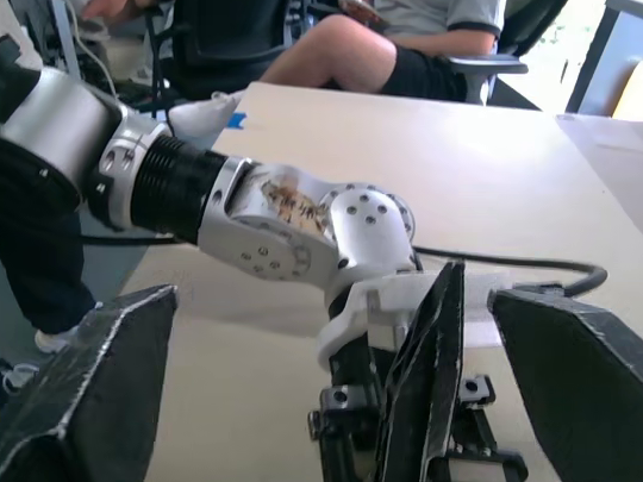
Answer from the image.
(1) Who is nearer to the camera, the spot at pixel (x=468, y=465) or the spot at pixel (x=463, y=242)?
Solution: the spot at pixel (x=468, y=465)
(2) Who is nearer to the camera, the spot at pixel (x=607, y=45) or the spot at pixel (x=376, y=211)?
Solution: the spot at pixel (x=376, y=211)
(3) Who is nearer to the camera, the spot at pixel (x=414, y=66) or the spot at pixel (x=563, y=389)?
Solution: the spot at pixel (x=563, y=389)
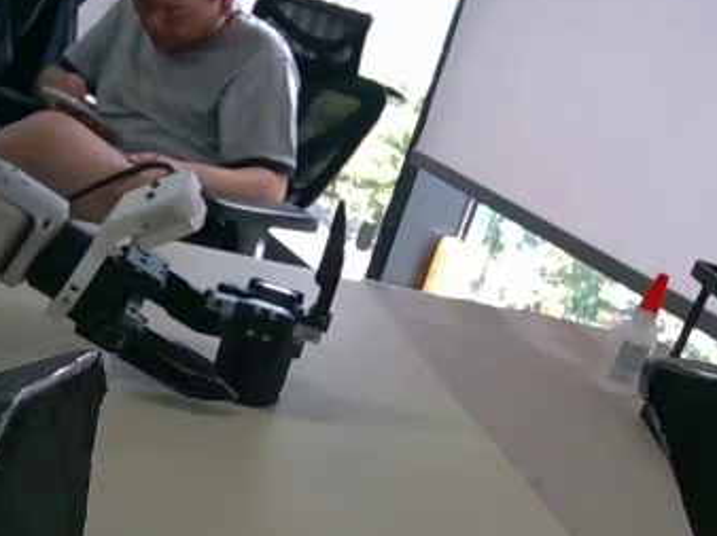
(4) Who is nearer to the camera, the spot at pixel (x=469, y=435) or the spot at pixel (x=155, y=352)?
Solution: the spot at pixel (x=155, y=352)
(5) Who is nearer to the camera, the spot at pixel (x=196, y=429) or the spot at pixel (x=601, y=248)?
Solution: the spot at pixel (x=196, y=429)
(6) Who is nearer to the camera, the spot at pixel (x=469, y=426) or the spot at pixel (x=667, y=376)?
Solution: the spot at pixel (x=667, y=376)
